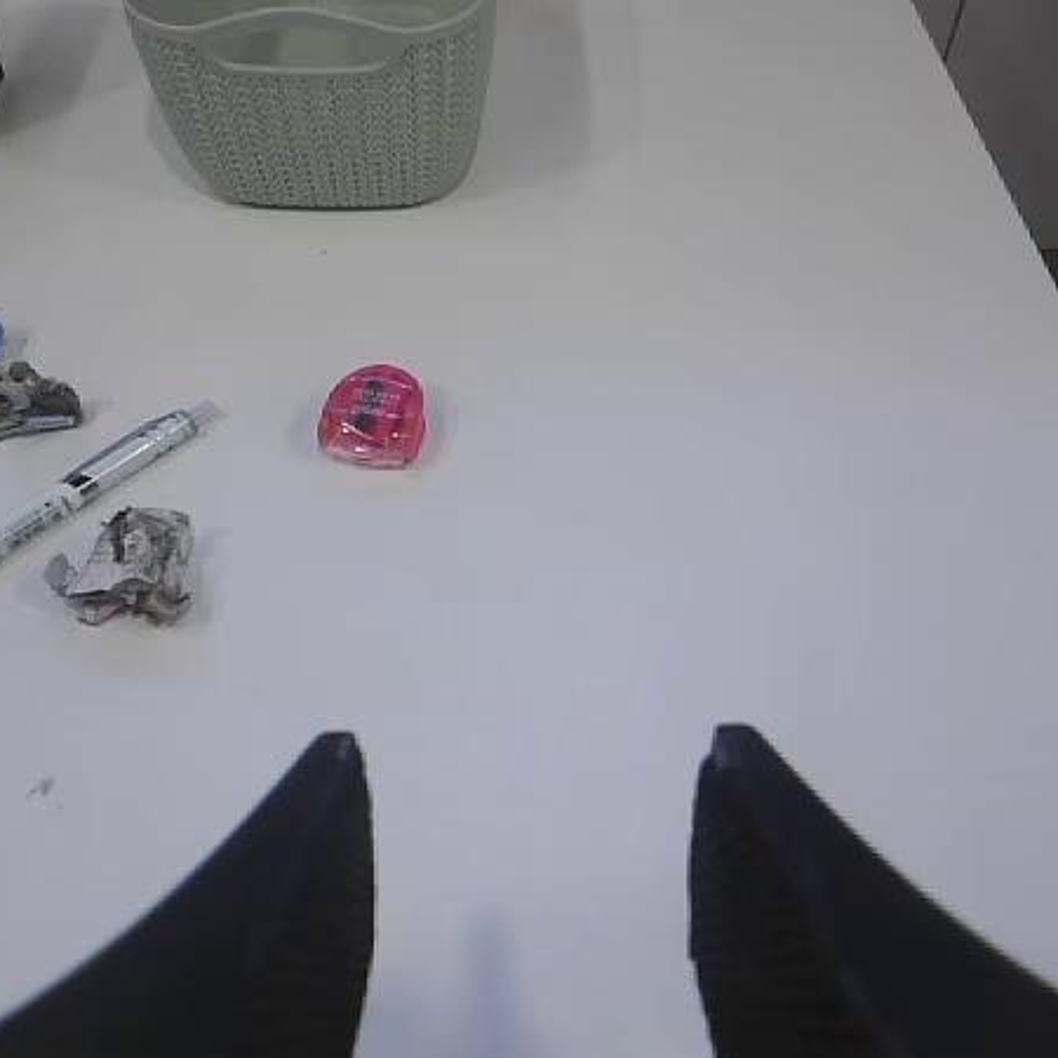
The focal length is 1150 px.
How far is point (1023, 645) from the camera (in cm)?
38.8
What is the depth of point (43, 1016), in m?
0.071
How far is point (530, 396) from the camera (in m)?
0.458
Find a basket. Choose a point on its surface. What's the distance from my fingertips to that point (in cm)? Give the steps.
Where the fingertips would meet: at (526, 763), depth ≈ 12.1 cm
Basket: at (327, 104), depth ≈ 47.3 cm
Ahead = object depth - fingertip depth = 47.3 - 12.1 = 35.2 cm
Right of the fingertips ≈ -8.4 cm
Down from the fingertips ≈ -19.6 cm
Straight-line distance = √(ahead² + right² + down²) = √(35.2² + (-8.4)² + (-19.6)²) = 41.2 cm
